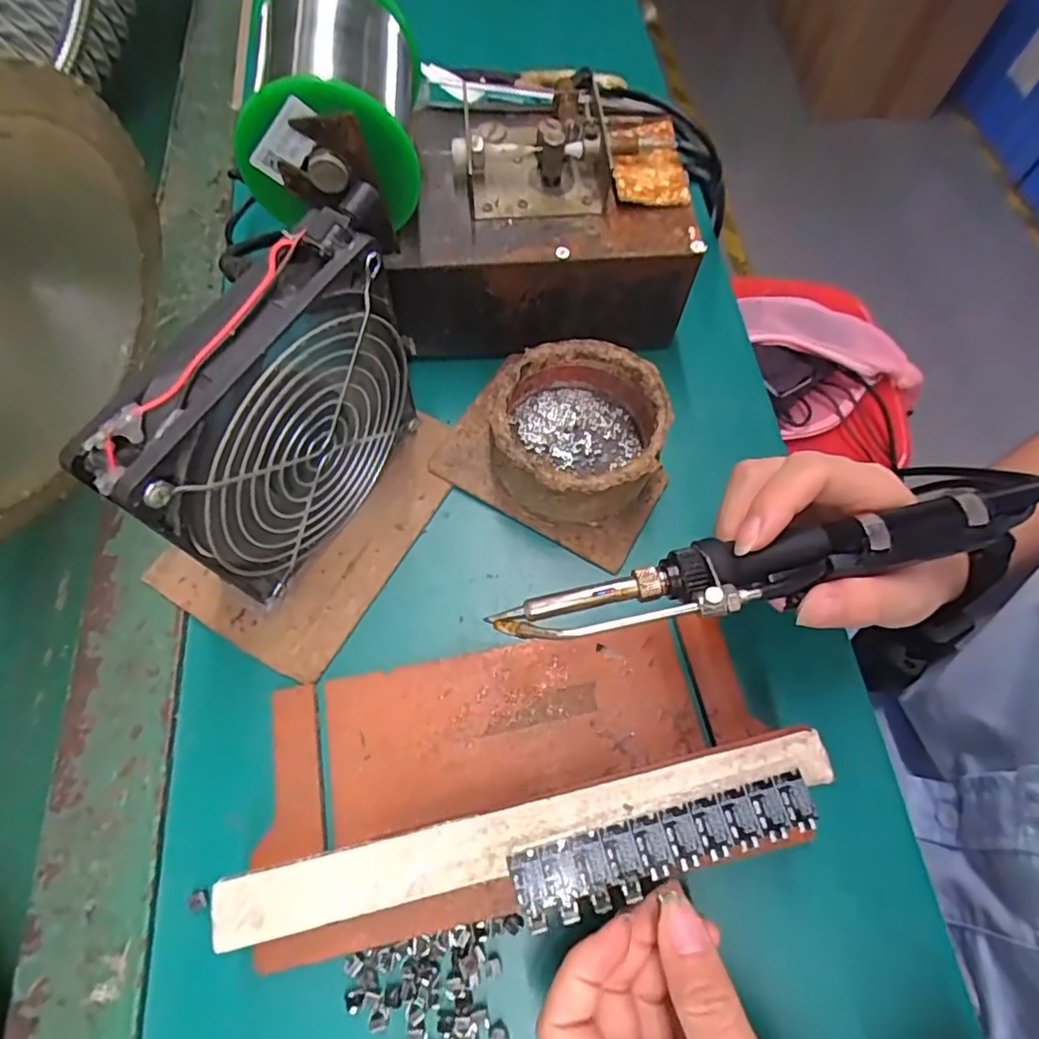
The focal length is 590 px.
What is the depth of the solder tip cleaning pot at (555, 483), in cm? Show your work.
Edges: (489, 420), (673, 420)
Actual size ≈ 9.1 cm
Size in the image = 673 - 489 = 184 px
Depth = focal length * actual size / size in the image = 590 * 9.1 / 184 = 29.2 cm
